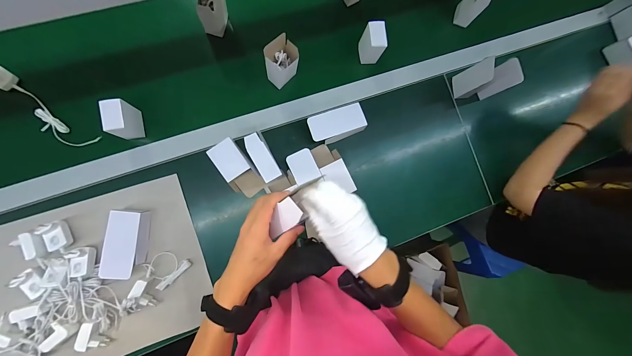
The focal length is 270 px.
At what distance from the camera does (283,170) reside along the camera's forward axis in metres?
0.677

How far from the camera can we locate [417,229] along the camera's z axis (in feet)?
2.789

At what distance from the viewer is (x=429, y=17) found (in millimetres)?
830

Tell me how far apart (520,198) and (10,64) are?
1.310 meters

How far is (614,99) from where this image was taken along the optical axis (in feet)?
1.916

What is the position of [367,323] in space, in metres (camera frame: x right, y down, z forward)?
(0.066, 0.186, 0.342)

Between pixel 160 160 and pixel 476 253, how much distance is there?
3.878ft

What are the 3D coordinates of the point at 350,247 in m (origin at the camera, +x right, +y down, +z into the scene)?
(0.044, 0.089, 0.341)

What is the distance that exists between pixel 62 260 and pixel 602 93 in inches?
48.93

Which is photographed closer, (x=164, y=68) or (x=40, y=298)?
(x=40, y=298)

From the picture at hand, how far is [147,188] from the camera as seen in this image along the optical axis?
708 mm

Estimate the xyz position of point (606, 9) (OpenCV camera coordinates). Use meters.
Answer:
(0.980, -0.566, 0.896)

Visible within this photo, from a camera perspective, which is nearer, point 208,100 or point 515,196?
point 515,196

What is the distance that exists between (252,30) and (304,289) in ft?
2.041

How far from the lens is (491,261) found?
3.463ft

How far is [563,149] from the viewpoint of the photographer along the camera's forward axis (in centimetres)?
64.9

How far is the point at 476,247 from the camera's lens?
3.570 feet

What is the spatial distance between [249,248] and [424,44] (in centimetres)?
82.6

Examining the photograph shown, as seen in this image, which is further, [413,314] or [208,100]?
[208,100]

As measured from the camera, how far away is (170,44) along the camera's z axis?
2.407 ft

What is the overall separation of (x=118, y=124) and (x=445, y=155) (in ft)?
2.755

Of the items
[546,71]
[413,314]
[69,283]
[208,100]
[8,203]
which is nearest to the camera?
[413,314]

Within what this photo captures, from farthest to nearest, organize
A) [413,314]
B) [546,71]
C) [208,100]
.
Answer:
[546,71] > [208,100] > [413,314]
